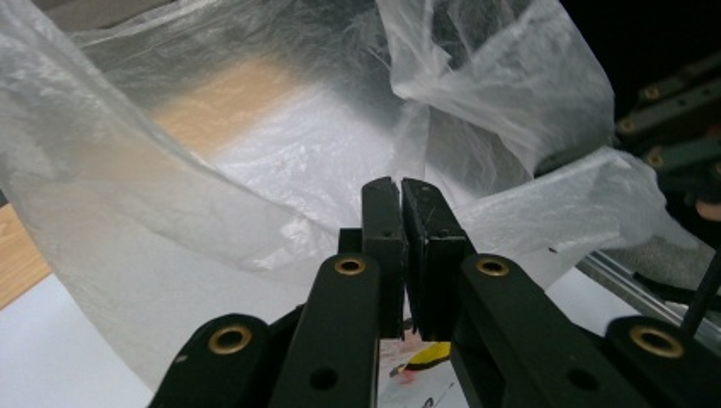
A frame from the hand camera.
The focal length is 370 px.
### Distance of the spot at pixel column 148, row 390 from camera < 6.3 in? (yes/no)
no

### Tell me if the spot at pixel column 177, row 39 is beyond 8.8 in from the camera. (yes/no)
yes

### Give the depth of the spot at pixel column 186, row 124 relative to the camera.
~16.4 in

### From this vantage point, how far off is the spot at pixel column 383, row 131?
~18.1 in

